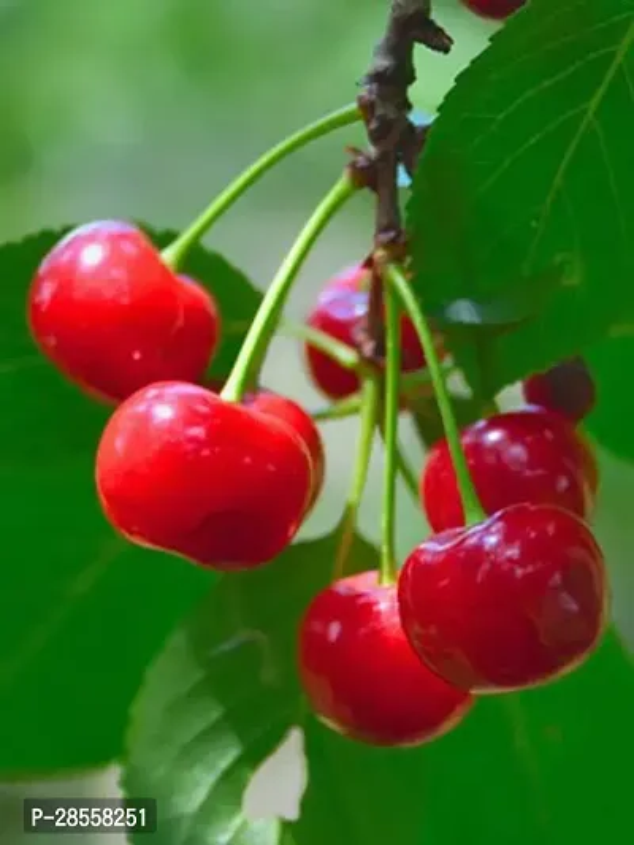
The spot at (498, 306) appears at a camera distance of nine inches.
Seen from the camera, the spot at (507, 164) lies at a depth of nine inches.
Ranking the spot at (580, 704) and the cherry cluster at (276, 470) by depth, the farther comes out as the spot at (580, 704).
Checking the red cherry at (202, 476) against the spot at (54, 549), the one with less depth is the red cherry at (202, 476).
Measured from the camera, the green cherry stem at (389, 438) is nine inches away.
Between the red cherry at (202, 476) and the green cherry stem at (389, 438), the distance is one inch.
